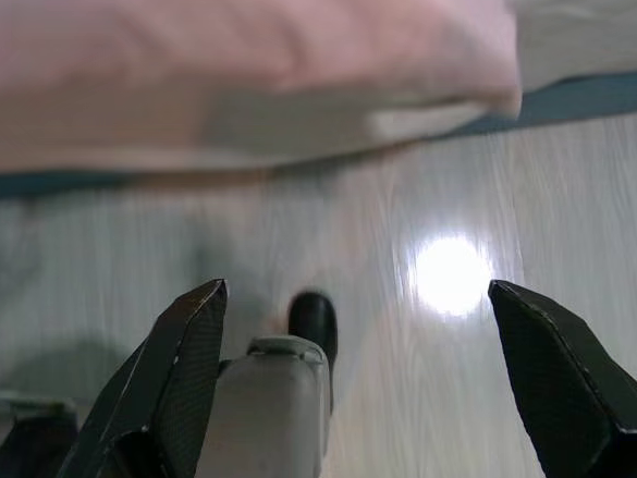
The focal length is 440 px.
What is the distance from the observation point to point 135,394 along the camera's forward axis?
0.235 feet

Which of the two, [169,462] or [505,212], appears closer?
[169,462]

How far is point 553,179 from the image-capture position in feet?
2.056

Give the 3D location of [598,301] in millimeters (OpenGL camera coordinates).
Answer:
(395, -88, -616)

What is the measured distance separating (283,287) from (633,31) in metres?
0.485

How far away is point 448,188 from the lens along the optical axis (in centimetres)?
63.3

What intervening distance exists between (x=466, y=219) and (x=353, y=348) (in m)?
0.246

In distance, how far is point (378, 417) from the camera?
62.4 centimetres

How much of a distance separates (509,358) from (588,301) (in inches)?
24.30

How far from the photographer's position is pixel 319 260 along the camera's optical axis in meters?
0.640

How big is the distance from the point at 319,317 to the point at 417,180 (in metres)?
0.241

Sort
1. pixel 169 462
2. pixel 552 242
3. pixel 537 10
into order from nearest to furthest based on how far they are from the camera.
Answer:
1. pixel 169 462
2. pixel 537 10
3. pixel 552 242

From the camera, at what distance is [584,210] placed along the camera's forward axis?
623mm

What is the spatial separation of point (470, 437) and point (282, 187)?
1.450ft

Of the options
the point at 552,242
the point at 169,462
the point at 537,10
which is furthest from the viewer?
the point at 552,242

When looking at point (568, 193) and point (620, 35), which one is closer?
point (620, 35)

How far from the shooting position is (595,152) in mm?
625

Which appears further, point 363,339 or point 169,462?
point 363,339

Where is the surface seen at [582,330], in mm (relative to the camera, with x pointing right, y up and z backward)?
(51, -18, -84)

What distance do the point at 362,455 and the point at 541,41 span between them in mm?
554

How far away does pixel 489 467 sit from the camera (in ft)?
2.007

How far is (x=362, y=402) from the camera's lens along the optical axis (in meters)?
0.627

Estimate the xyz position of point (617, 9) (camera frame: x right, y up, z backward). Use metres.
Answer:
(0.215, 0.165, -0.312)
